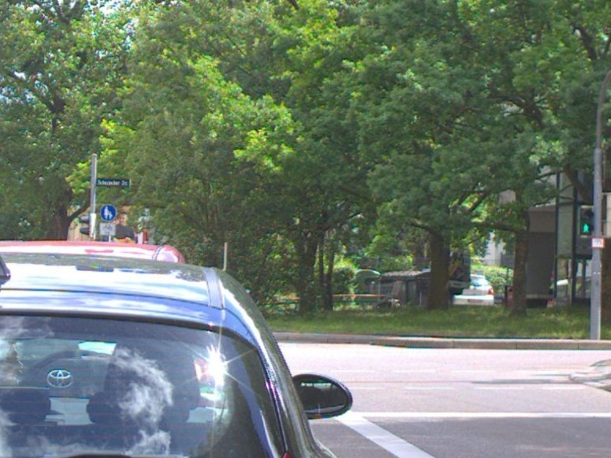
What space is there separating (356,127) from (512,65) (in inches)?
254

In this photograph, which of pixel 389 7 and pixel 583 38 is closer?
pixel 583 38

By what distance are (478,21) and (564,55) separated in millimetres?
3586

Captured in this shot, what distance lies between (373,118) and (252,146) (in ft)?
16.1

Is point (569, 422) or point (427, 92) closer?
point (569, 422)

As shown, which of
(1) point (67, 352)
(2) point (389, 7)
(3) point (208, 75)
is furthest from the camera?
(3) point (208, 75)

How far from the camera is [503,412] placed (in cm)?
2377

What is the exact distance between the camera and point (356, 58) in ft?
215

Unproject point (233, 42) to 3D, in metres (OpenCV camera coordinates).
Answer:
(-1.89, -4.90, 72.57)

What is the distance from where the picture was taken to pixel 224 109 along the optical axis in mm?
70634

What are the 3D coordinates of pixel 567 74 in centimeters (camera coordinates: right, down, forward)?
(575, -338, 6081)

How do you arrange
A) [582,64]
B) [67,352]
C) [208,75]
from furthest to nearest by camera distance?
[208,75] → [582,64] → [67,352]

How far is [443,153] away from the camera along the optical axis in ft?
216

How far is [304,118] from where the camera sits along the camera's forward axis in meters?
63.9

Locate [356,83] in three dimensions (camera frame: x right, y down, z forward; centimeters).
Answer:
(119, -338, 6419)

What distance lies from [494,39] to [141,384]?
54.2 m

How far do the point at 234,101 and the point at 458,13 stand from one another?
810 cm

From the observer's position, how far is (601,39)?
57109 millimetres

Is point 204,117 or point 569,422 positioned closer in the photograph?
point 569,422

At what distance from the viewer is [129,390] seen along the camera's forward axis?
6738 millimetres

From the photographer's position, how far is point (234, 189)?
73170mm

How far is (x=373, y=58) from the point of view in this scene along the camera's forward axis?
65.6m

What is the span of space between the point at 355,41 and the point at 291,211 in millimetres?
4807
